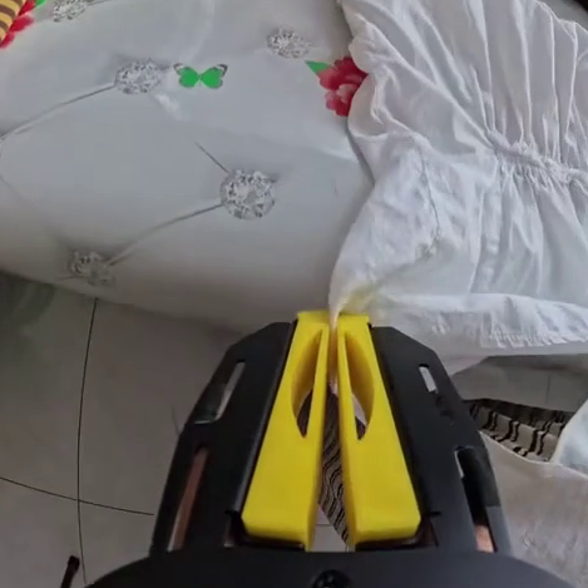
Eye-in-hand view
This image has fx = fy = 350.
The distance from the camera to the surface at column 414, row 581 is 4.2 cm.
From where the picture was taken, the surface at column 258, row 477 is about 6.8 cm away.
The estimated depth of the surface at column 123, row 109 from the camera is 18.7 cm.
A string stretched from the surface at column 95, row 186 to the surface at column 258, row 477 would measure 18.5 cm.
